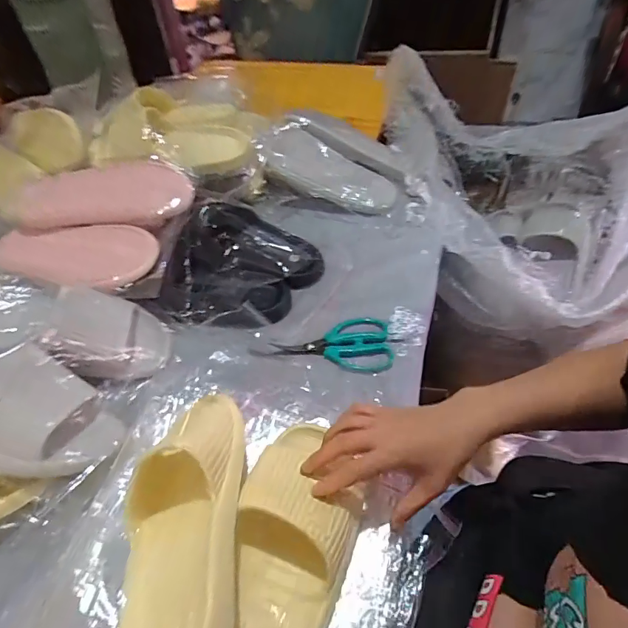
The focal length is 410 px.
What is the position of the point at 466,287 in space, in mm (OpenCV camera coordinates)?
(291, -49, 792)

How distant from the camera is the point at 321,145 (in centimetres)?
78.5

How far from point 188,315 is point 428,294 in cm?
34.2

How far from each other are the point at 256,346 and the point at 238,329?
0.148 ft

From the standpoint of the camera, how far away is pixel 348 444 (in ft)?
1.189

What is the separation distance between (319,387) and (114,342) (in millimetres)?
258

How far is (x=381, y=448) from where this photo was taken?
354mm

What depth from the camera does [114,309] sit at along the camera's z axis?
515mm

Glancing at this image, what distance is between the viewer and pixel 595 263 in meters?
0.732

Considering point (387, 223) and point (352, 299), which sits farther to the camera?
point (387, 223)

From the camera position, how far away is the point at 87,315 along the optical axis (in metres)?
0.503

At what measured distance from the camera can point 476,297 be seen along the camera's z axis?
0.787 meters

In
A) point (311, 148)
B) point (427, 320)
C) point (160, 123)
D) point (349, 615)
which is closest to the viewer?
point (349, 615)

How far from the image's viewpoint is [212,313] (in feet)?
1.867

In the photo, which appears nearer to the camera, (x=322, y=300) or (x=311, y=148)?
(x=322, y=300)

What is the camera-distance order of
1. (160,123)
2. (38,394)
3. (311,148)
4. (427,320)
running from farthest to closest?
(311,148), (160,123), (427,320), (38,394)

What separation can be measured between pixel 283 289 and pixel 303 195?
23.5cm

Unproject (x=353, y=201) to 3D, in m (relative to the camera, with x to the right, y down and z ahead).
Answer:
(0.070, -0.196, 0.730)

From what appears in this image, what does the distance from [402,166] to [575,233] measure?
0.342m

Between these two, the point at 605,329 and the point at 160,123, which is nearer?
the point at 160,123

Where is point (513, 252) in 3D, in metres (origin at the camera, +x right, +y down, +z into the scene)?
(0.329, -0.100, 0.684)

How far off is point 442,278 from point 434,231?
0.516 feet

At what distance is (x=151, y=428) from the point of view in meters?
0.462
